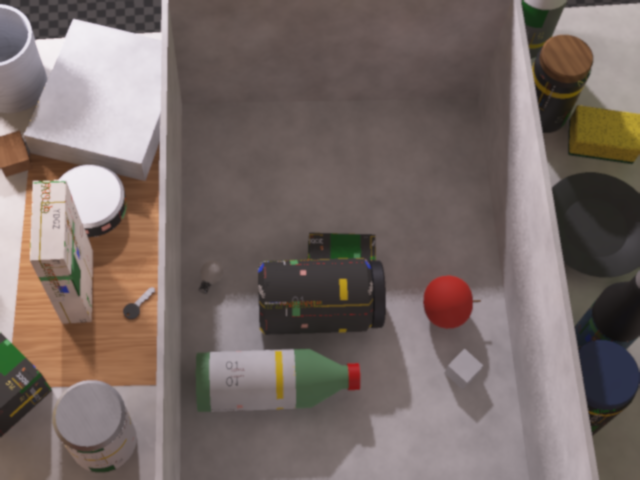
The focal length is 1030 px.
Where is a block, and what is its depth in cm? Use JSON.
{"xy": [463, 369], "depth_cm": 117.0}
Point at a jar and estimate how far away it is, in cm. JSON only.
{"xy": [321, 296], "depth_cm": 114.2}
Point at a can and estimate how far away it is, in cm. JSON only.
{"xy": [95, 426], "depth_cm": 104.3}
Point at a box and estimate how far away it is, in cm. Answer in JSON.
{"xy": [101, 101], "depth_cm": 127.8}
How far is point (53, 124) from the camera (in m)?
1.261
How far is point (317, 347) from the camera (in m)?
1.202
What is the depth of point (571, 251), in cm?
126.4
